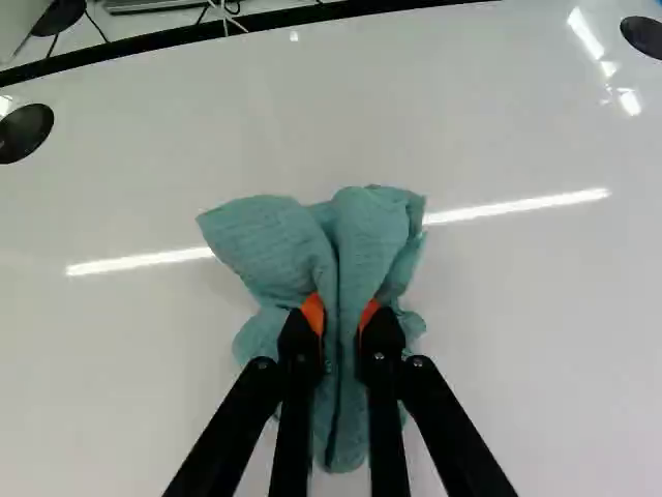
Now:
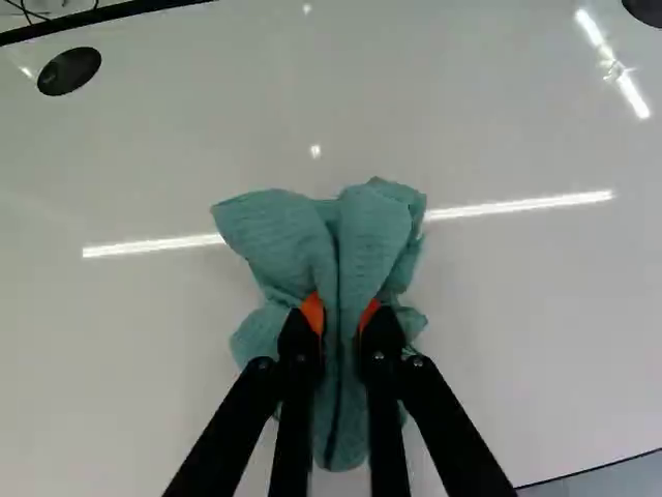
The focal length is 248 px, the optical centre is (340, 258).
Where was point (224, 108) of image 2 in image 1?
[186, 170]
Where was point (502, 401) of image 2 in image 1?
out of view
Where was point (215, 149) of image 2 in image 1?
[178, 222]
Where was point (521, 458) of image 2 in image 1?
out of view
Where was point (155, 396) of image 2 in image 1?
out of view
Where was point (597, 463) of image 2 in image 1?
out of view
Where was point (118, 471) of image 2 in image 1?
out of view
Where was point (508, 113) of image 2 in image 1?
[499, 157]
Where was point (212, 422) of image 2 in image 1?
on the gripper
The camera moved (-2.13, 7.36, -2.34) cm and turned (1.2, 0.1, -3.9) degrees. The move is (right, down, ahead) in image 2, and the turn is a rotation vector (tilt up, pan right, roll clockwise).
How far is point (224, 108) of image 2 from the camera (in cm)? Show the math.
Same point in image 1: (186, 170)
Lens distortion: small
With the camera's turn undone = (186, 170) rotated by (-1.2, -0.1, 3.9) degrees = (193, 166)
Disparity in y = 166 - 108 = 58 px
Pixels from centre = 166 - 258 = -92 px
Depth = (focal length * move down - pixels from centre * move ahead) / disparity = (248 * 7.36 - (-92) * (-2.34)) / 58 = (1825.28 - 215.28) / 58 = 1610 / 58 = 27.8 cm
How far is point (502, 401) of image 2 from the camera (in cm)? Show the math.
Same point in image 1: out of view, so can't triangulate
Depth ~ 18.4 cm
